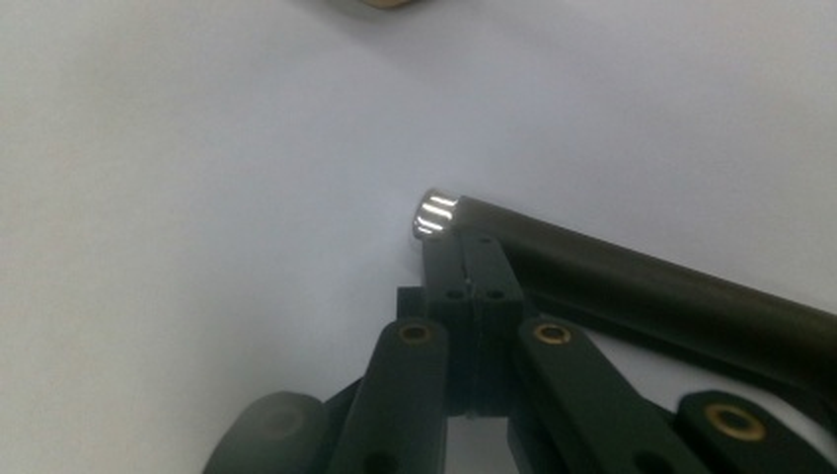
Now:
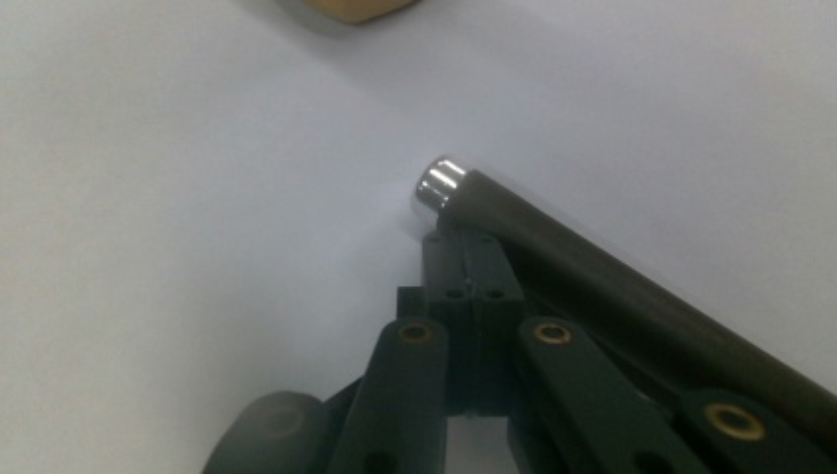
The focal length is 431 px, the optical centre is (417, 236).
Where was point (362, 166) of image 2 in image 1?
[397, 135]
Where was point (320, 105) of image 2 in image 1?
[357, 81]
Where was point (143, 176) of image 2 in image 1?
[191, 146]
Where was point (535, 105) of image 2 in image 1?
[558, 79]
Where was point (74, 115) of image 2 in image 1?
[124, 92]
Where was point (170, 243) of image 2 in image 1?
[219, 206]
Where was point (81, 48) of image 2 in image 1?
[129, 32]
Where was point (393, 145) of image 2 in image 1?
[426, 116]
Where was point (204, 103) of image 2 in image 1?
[247, 80]
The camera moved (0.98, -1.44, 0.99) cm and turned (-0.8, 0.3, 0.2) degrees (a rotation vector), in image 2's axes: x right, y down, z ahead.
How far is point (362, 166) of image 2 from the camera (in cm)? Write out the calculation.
Match in image 1: (397, 135)
Lens distortion: small
Without the rotation = (397, 135) rotated by (0.8, -0.3, -0.2) degrees = (394, 129)
Shift in y = 129 - 166 = -37 px
Pixels from centre = 129 - 236 = -107 px
Depth = (focal length * move down - pixels from centre * move ahead) / shift = (431 * (-1.44) - (-107) * 0.99) / (-37) = (-620.64 - (-105.93)) / (-37) = -514.71 / (-37) = 13.9 cm
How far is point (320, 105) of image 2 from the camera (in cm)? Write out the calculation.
Match in image 1: (357, 81)
Lens distortion: small
Without the rotation = (357, 81) rotated by (0.8, -0.3, -0.2) degrees = (354, 74)
Shift in x = 354 - 320 = 34 px
Pixels from centre = 354 - 417 = -63 px
Depth = (focal length * move right - pixels from centre * move ahead) / shift = (431 * 0.98 - (-63) * 0.99) / 34 = (422.38 - (-62.37)) / 34 = 484.75 / 34 = 14.3 cm
